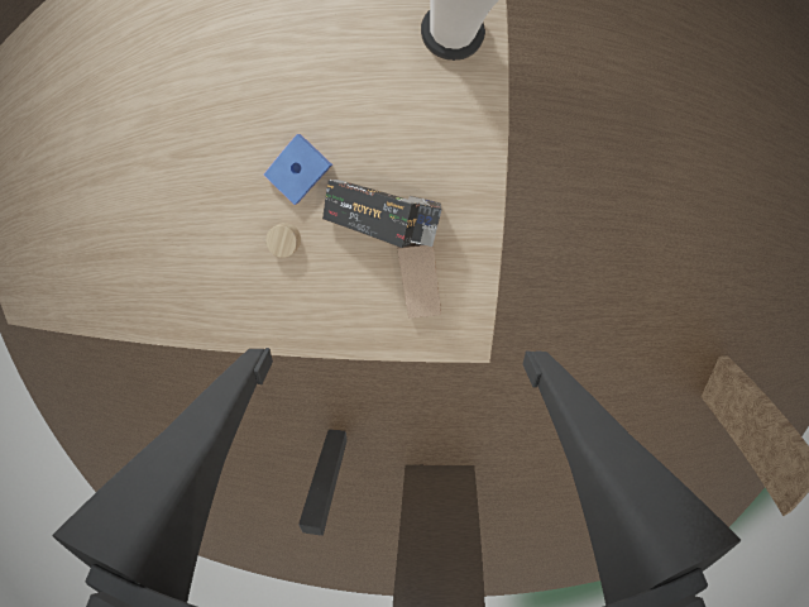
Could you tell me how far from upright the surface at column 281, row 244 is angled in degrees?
90

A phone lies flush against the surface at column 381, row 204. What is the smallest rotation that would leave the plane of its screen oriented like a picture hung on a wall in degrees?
64

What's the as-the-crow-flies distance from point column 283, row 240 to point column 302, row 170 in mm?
116

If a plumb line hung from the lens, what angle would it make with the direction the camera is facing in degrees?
26

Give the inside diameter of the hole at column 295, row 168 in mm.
18

